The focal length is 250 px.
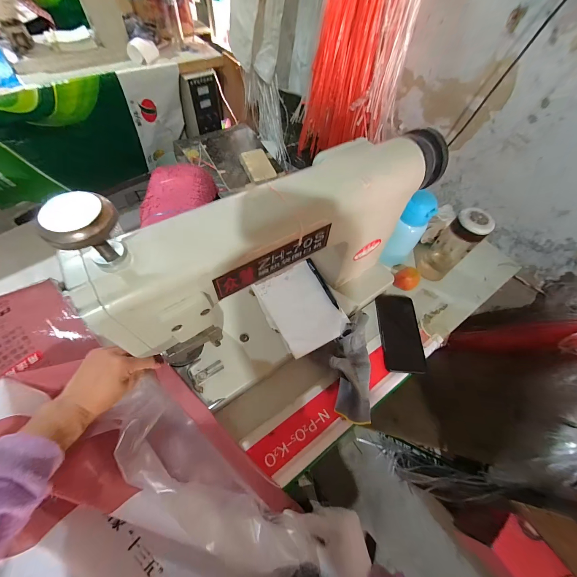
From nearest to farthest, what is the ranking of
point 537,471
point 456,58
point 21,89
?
1. point 537,471
2. point 456,58
3. point 21,89

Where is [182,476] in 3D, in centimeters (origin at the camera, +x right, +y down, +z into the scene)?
(-14.7, 26.2, 35.5)

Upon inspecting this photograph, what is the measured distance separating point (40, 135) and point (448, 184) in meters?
1.596

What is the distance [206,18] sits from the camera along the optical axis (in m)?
1.357

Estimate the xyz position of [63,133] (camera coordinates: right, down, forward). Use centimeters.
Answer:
(-97.9, -67.7, 110.6)

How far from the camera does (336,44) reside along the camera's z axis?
0.675m

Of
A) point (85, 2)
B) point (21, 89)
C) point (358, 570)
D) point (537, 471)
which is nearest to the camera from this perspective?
point (358, 570)

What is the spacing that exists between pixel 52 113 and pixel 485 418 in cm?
192.5

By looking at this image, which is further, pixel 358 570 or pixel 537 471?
pixel 537 471

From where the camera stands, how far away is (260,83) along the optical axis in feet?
3.823

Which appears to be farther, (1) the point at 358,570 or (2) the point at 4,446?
(1) the point at 358,570

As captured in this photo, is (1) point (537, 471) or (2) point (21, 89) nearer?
(1) point (537, 471)

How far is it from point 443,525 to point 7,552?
1.184 metres

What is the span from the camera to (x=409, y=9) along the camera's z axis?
598mm

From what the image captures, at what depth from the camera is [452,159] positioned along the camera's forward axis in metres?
0.744

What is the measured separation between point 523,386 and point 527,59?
747 mm

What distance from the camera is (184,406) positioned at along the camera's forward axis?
1.290ft

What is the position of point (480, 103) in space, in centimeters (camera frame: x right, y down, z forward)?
(46.8, -45.3, 62.1)

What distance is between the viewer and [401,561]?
84.2 cm

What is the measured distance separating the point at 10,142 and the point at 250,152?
951 mm

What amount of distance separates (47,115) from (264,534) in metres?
1.524

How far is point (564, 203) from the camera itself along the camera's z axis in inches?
24.07

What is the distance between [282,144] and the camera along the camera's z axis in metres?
1.250
